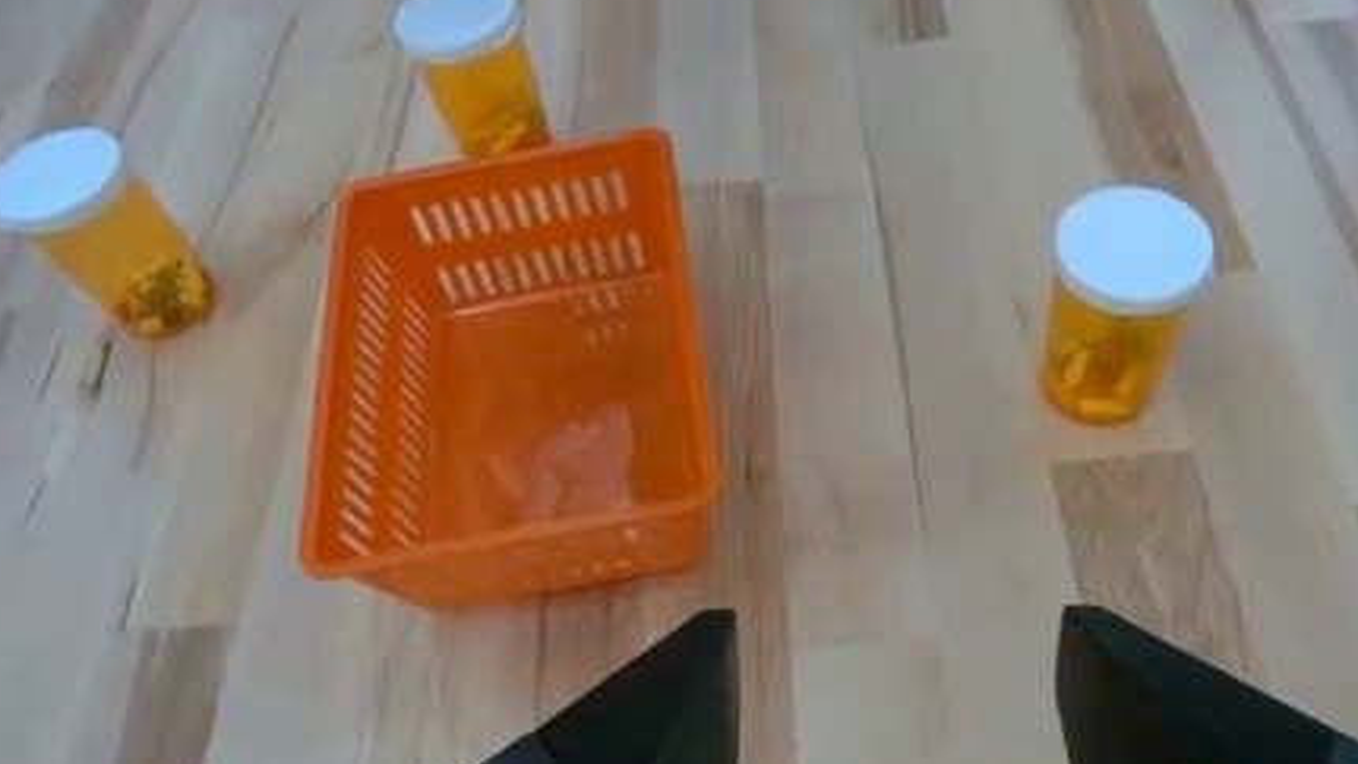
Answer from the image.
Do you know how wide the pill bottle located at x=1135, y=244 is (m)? Approx. 0.038 metres.
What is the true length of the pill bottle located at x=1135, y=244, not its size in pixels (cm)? Approx. 7.4 centimetres.
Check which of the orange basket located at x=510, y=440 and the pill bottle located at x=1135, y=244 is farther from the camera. The orange basket.
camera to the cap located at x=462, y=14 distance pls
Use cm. Approx. 37.4 centimetres.
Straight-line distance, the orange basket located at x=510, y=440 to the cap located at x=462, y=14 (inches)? Approx. 6.4 inches.
